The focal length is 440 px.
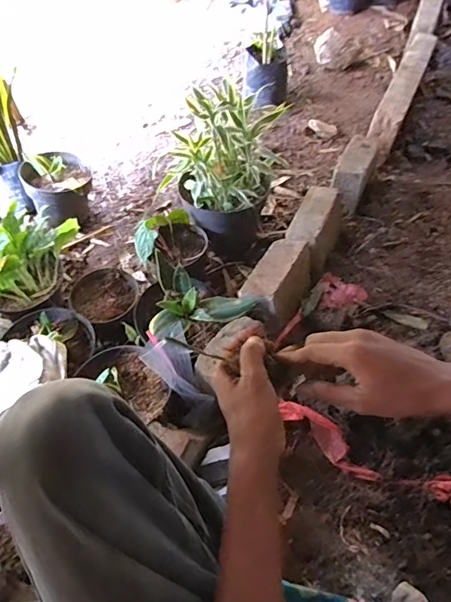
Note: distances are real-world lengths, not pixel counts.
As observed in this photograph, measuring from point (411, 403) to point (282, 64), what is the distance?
1347mm

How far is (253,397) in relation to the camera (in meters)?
0.411

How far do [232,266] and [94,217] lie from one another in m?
0.445

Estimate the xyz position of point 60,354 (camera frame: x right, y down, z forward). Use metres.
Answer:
(-0.289, 0.093, 0.766)

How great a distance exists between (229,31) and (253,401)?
2022 mm

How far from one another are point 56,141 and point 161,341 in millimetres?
1138

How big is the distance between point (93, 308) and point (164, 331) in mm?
230

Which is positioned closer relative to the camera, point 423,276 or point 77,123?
point 423,276

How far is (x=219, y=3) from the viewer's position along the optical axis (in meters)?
2.034

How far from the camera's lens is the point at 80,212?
4.103ft

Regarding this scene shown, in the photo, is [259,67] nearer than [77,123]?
Yes

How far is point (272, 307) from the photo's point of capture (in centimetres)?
87.7

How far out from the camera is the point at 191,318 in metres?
0.864

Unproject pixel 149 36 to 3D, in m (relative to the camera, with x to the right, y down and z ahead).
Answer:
(-0.354, -1.234, 2.055)

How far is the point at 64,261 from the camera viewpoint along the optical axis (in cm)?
112.1

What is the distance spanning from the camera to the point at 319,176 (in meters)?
1.339

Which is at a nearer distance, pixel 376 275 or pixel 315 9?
pixel 376 275

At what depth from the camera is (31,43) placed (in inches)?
83.21

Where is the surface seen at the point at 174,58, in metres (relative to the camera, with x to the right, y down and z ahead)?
(-0.215, -1.029, 1.869)

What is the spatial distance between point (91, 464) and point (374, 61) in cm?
198.6

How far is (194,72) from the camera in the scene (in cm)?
172.9

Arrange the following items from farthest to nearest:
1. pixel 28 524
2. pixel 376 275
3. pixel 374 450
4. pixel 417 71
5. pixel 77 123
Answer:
pixel 77 123 > pixel 417 71 > pixel 376 275 > pixel 374 450 > pixel 28 524

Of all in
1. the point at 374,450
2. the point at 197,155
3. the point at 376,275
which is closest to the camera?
the point at 374,450
